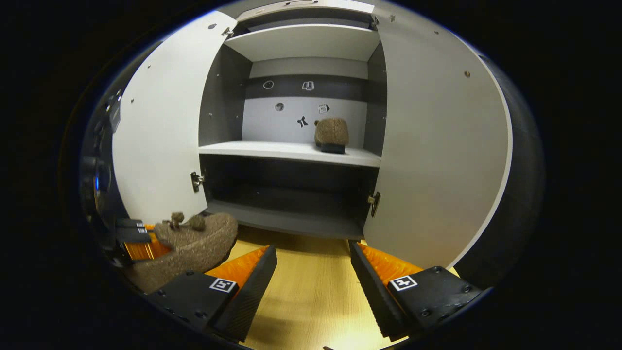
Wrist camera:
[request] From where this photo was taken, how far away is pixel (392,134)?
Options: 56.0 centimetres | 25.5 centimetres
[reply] 25.5 centimetres
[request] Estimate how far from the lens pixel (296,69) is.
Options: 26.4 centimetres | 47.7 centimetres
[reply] 47.7 centimetres
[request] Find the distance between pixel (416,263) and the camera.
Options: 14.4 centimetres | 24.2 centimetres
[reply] 14.4 centimetres
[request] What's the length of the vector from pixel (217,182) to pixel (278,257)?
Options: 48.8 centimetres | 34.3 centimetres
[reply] 34.3 centimetres
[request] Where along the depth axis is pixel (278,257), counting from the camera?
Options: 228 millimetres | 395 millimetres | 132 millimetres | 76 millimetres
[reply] 395 millimetres
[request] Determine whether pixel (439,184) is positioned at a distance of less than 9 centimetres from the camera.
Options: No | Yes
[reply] No
